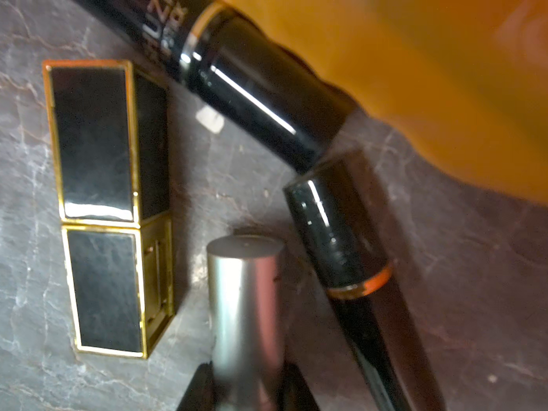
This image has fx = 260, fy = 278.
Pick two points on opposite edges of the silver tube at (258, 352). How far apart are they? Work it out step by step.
Actual span: about 2.1 cm
Edge pixels: (213, 352), (283, 352)
Span in pixels = 283 - 213 = 70 px
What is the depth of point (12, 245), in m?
0.10
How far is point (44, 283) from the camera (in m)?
0.10
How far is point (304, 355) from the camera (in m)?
0.10
